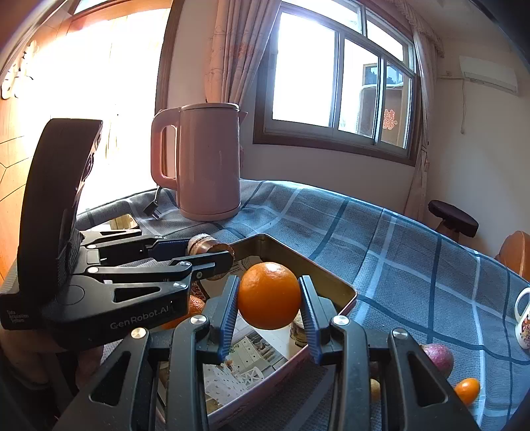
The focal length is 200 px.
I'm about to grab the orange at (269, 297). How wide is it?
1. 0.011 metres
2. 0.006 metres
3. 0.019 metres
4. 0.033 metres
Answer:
4
